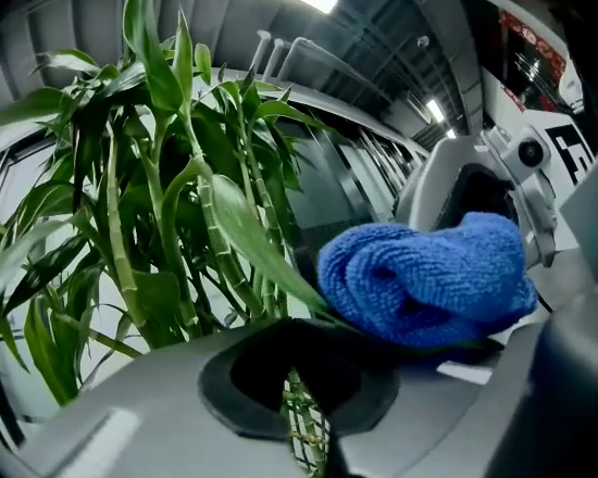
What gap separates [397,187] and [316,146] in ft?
3.43

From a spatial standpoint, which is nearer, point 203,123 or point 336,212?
point 203,123

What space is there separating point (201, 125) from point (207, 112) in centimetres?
2.8

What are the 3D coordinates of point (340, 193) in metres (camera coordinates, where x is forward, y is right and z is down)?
(1.233, 0.326, -0.351)

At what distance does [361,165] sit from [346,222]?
838 millimetres

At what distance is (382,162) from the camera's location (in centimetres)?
170.5

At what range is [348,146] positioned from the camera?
1.63 m

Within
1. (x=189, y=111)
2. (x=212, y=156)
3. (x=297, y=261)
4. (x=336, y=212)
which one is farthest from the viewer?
(x=336, y=212)

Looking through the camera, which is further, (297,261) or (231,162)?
(297,261)

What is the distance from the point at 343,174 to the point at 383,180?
2.517 ft

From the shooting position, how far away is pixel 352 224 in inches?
45.98

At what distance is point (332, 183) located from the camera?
1.24 metres

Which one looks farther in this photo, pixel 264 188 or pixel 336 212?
pixel 336 212

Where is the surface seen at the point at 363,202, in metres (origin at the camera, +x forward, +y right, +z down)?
(1.165, 0.482, -0.271)

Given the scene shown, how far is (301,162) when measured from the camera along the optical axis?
116.9cm

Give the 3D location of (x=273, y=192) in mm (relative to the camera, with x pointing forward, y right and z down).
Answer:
(275, -44, -80)

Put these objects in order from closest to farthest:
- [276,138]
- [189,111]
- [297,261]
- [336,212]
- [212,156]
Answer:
[189,111], [212,156], [276,138], [297,261], [336,212]

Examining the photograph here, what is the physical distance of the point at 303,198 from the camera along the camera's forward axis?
103.6 centimetres

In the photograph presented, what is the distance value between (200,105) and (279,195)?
201 millimetres

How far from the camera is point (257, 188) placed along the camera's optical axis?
25.0cm

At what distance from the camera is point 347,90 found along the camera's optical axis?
1.86 m

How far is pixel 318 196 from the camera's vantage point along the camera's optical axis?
43.48 inches

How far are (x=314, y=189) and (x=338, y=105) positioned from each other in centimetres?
171.8
